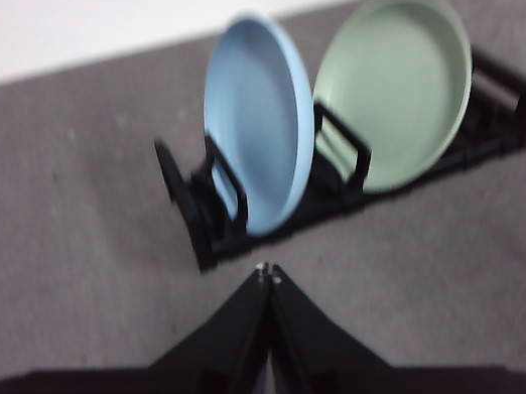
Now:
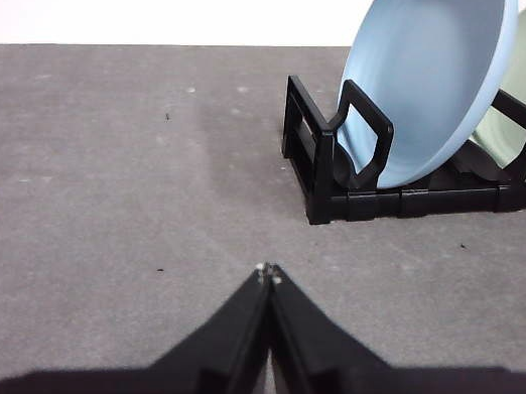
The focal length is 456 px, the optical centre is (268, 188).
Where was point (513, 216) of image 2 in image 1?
[359, 218]
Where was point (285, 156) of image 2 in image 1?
[172, 201]
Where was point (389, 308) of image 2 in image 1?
hidden
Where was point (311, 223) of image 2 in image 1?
[202, 271]
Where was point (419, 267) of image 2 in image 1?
hidden
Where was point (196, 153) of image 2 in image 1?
[92, 219]
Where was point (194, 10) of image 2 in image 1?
[52, 34]
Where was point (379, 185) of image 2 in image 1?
[248, 228]
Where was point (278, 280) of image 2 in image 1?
on the gripper
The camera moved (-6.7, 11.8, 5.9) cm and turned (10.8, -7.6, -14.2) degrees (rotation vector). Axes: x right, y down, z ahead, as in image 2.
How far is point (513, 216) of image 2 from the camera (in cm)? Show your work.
In image 1: (359, 218)
Lens distortion: small
With the camera's turn undone = (359, 218) rotated by (-10.8, 7.6, 14.2) degrees = (406, 340)
Disparity in y = 340 − 216 = 124 px
Pixels from centre = 340 − 188 = 152 px
Depth = (focal length × move down − pixels from centre × move ahead) ÷ disparity = (456 × 11.8 − 152 × 5.9) ÷ 124 = (5380.8 − 896.8) ÷ 124 = 4484 ÷ 124 = 36.2 cm
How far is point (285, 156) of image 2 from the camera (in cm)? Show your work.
In image 1: (172, 201)
Lens distortion: small
With the camera's turn undone = (172, 201) rotated by (-10.8, 7.6, 14.2) degrees = (221, 270)
Disparity in y = 270 − 156 = 114 px
Pixels from centre = 270 − 188 = 82 px
Depth = (focal length × move down − pixels from centre × move ahead) ÷ disparity = (456 × 11.8 − 82 × 5.9) ÷ 114 = (5380.8 − 483.8) ÷ 114 = 4897 ÷ 114 = 43.0 cm
